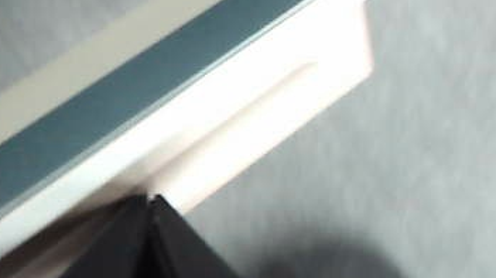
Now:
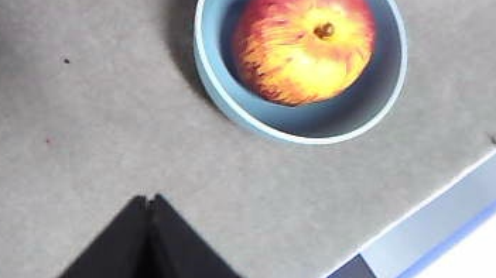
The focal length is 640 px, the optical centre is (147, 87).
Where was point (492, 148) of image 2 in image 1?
out of view
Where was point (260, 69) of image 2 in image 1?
out of view
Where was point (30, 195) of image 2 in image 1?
out of view
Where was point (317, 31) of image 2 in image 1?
out of view
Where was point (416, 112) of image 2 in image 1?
out of view
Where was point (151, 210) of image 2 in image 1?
on the gripper
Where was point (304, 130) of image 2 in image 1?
out of view
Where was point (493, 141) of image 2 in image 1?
out of view
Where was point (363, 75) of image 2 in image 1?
out of view
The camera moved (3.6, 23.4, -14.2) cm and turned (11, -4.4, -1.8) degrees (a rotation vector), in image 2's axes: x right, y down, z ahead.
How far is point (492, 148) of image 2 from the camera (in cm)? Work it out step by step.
Same point in image 1: out of view, so can't triangulate
Estimated depth: about 40.8 cm
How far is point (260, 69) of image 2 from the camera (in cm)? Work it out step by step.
Same point in image 1: out of view, so can't triangulate
Estimated depth: about 34.4 cm
